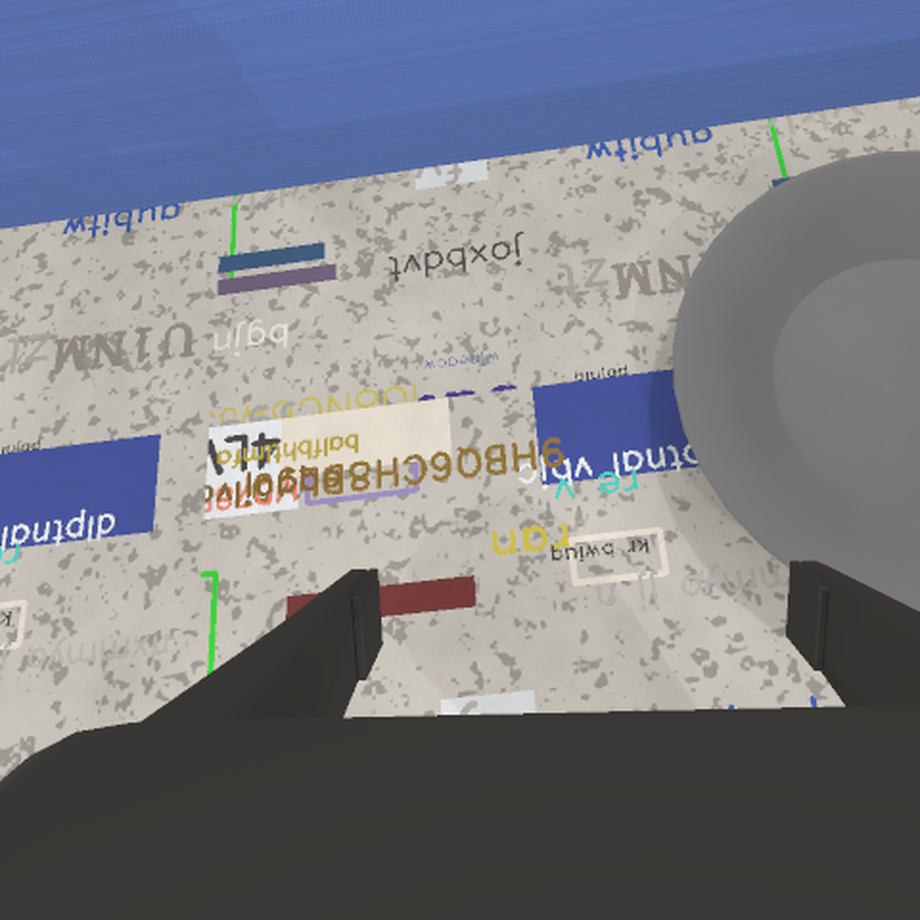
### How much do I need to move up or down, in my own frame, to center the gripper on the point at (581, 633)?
8.1 centimeters down

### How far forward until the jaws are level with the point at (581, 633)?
approximately 15.7 centimeters

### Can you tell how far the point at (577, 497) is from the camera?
approximately 32.3 centimeters

